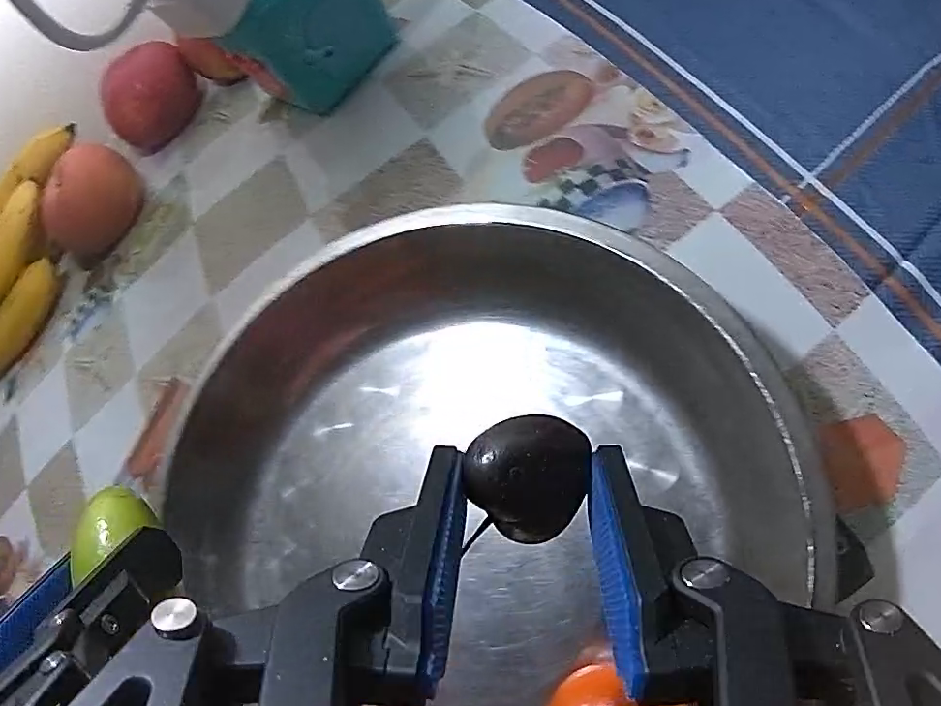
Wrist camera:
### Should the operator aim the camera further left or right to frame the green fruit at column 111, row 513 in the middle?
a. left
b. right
a.

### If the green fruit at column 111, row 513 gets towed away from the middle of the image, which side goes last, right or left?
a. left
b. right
b.

